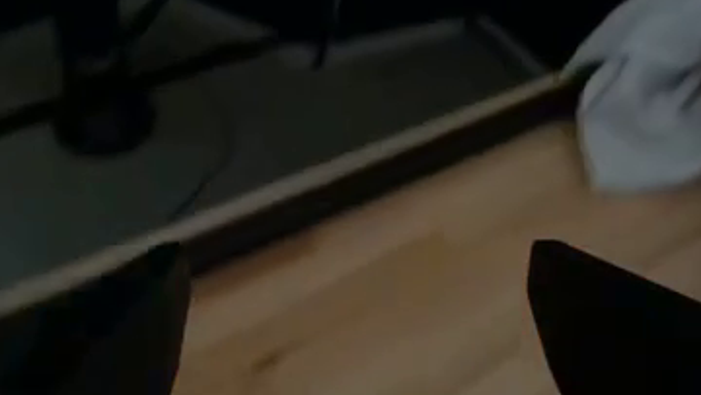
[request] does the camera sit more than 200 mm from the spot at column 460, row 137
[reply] Yes
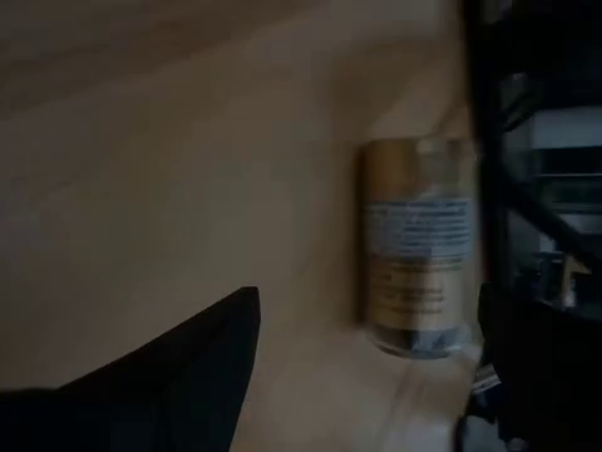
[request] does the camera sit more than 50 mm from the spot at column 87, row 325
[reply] Yes
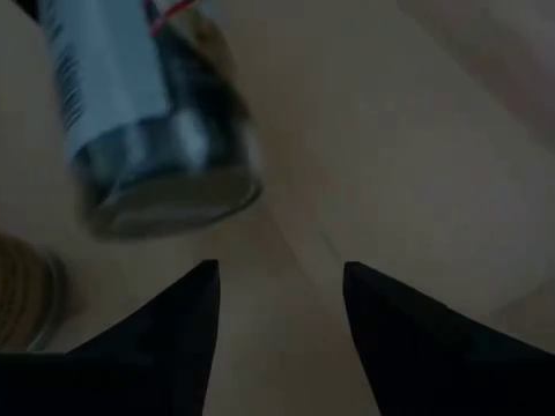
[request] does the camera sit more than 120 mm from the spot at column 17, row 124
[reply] Yes
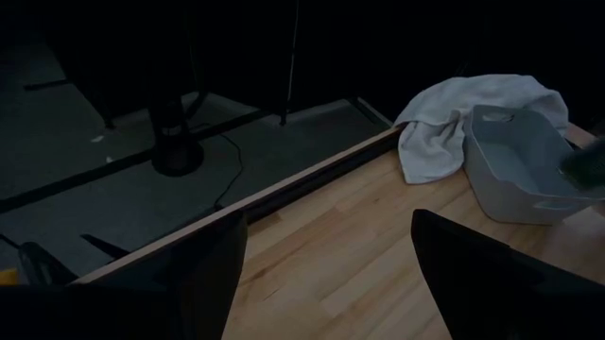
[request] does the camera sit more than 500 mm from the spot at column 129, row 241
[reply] Yes
